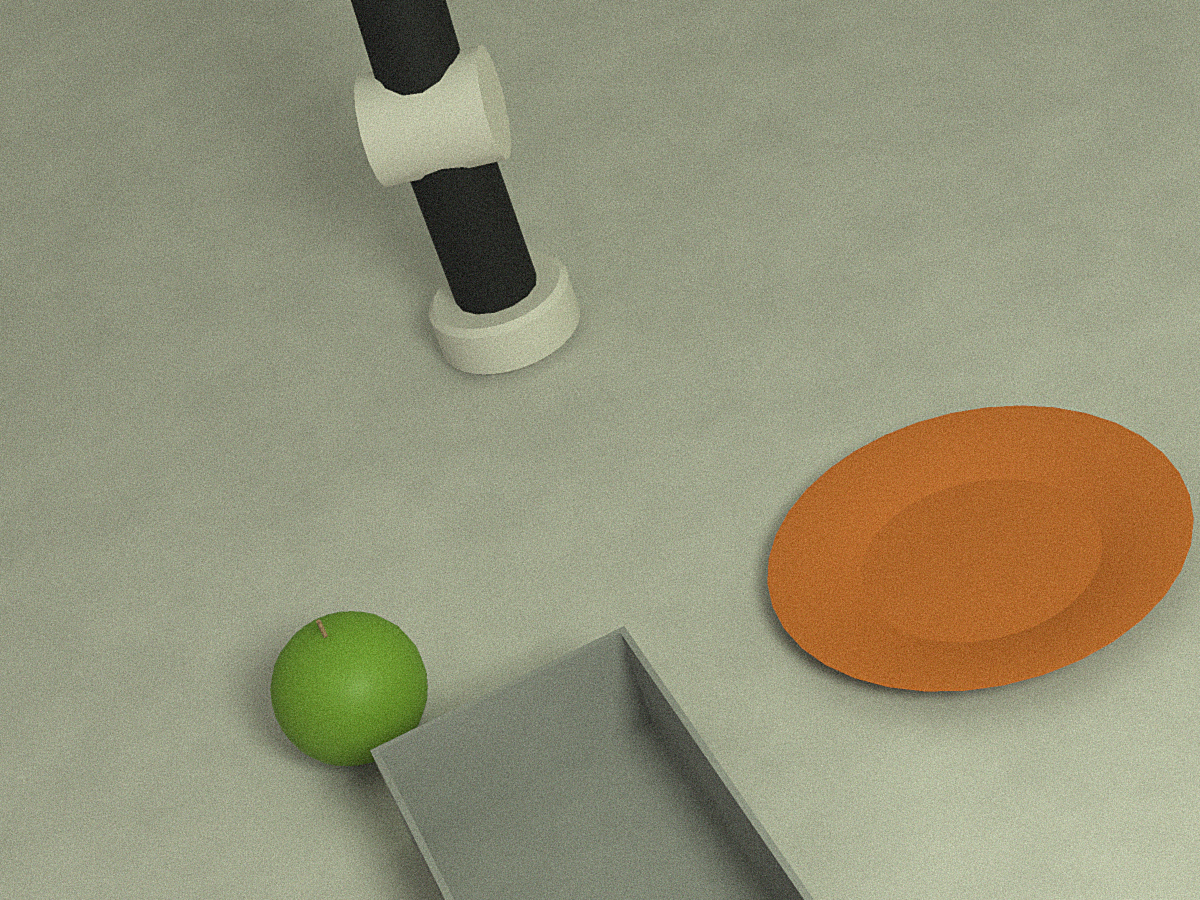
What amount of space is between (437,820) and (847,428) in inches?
12.93

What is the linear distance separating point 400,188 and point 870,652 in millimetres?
636

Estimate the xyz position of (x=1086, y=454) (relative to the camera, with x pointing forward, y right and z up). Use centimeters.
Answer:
(124.4, 24.7, -0.2)

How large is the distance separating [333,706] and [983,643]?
314 mm

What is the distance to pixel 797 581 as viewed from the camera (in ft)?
4.02

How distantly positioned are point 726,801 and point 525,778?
0.14 metres

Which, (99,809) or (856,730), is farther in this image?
(99,809)

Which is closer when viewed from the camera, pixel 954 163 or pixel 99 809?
pixel 99 809

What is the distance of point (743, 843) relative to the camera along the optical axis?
1.08 meters

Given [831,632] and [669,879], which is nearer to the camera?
[669,879]

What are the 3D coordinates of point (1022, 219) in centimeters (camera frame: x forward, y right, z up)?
(144.5, 25.0, 13.6)

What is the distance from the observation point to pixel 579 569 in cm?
130.2

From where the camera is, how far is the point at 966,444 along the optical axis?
50.26 inches

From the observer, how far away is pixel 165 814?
1.24m

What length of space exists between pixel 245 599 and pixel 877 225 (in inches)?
17.44

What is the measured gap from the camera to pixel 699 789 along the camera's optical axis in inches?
44.93

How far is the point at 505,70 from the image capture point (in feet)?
5.82

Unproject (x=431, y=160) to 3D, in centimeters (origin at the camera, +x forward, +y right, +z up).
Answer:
(138.7, -9.6, 16.4)

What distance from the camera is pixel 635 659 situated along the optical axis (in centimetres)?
114.7

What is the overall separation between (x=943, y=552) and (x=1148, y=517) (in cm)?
10.3

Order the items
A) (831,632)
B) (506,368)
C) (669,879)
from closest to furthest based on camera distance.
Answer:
(669,879) → (831,632) → (506,368)

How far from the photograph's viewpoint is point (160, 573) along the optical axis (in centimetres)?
140.3

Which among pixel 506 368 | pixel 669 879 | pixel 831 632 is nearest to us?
pixel 669 879
